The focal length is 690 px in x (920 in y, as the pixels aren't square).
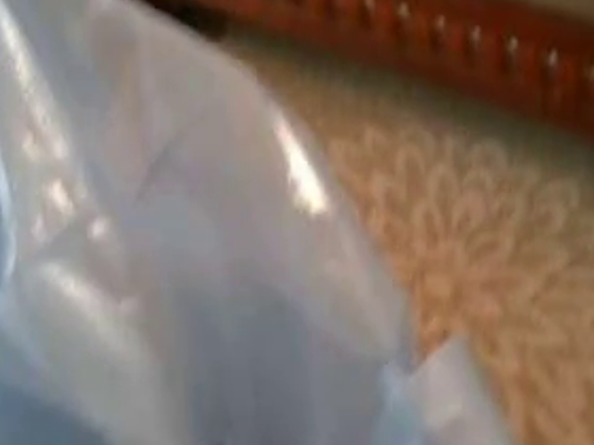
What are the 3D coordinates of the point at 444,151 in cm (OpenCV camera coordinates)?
(17.6, -6.1, 84.0)

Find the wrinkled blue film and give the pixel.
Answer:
(81, 333)

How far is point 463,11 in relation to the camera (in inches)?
29.12

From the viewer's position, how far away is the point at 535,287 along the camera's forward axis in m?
0.694

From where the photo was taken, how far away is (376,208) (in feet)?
2.512

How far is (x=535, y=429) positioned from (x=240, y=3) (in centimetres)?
50.1

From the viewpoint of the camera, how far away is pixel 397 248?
2.382ft

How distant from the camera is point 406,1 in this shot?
75.9 centimetres

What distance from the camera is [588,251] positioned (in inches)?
28.81

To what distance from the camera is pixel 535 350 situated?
63.9 centimetres

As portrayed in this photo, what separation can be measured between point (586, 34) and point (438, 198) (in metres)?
0.191

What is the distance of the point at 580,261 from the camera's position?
721 mm

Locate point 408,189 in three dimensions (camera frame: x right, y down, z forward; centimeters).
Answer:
(12.5, -2.6, 78.8)
